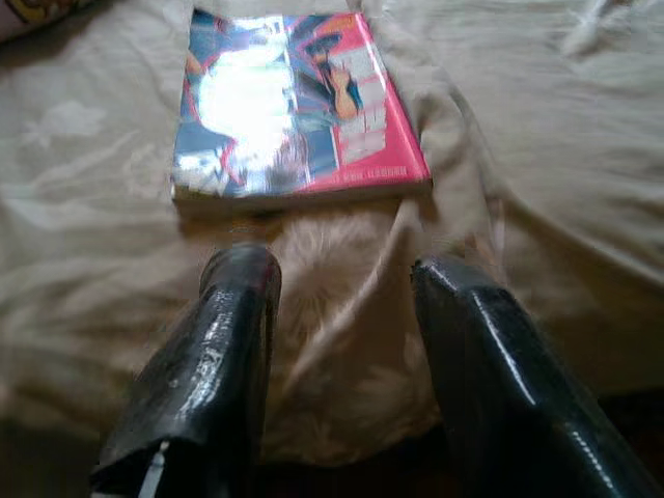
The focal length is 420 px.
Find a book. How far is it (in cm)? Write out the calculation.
Location: (296, 99)
Opposite edges: (181, 112), (407, 112)
Apparent size = 407 - 181 = 226 px
True size: about 13.1 cm
Distance = focal length * true size / apparent size = 420 * 13.1 / 226 = 24.3 cm
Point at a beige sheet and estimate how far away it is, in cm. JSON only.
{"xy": [93, 270], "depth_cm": 18.8}
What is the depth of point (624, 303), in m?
0.223
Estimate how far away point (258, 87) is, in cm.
25.5
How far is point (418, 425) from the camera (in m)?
0.243
